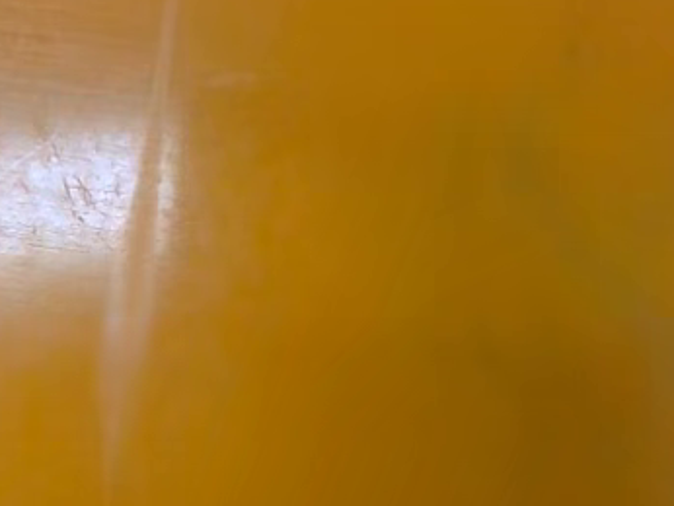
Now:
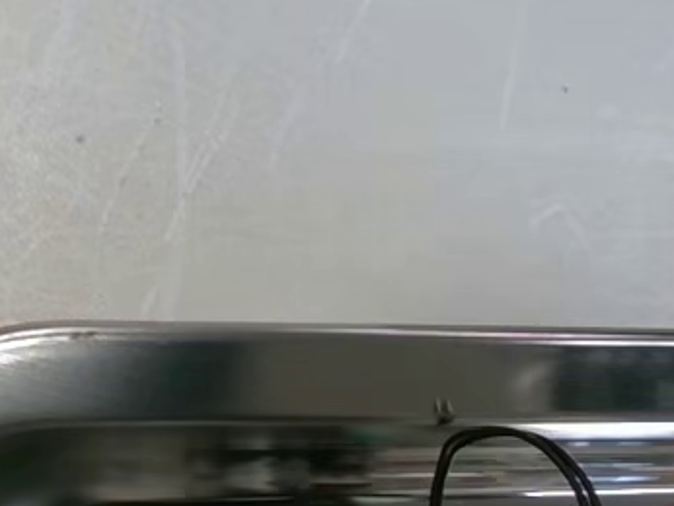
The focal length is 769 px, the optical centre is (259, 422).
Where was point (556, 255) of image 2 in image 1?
out of view
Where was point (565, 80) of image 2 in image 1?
out of view
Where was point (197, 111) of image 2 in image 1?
out of view
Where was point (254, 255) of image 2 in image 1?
out of view
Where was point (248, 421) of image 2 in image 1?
out of view
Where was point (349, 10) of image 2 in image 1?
out of view
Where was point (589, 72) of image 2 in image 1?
out of view
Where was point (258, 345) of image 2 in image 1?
out of view
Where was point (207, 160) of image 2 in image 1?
out of view
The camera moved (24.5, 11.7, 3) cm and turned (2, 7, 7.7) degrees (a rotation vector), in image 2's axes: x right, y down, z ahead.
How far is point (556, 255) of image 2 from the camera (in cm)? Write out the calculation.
Match in image 1: out of view, so can't triangulate
Depth ~ 12.8 cm
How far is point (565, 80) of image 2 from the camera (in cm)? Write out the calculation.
Match in image 1: out of view, so can't triangulate
Depth ~ 12.5 cm
